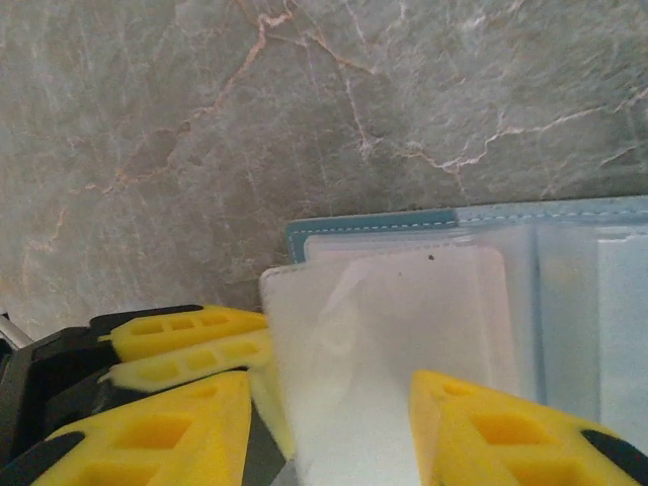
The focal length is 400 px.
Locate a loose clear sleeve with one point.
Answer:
(385, 334)

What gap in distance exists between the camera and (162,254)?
0.657ft

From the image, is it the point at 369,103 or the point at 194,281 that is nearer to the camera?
the point at 369,103

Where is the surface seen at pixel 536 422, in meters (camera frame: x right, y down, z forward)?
(0.036, 0.031, 0.067)

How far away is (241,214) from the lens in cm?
15.5

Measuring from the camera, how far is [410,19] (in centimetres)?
9.7

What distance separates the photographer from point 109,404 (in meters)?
0.094

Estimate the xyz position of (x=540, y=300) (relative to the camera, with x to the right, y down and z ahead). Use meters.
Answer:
(0.050, 0.014, 0.093)

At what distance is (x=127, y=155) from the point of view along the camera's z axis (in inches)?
7.79

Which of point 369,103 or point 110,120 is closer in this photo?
point 369,103

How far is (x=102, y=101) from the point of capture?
200 mm

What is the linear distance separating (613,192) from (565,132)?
16 mm

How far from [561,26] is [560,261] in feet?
0.162

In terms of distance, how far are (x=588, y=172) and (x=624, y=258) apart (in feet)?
0.064

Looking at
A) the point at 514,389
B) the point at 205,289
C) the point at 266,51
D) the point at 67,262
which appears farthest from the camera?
the point at 67,262

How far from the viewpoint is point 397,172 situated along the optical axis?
11.0cm

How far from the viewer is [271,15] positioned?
0.122 meters

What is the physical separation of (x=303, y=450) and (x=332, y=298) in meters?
0.049
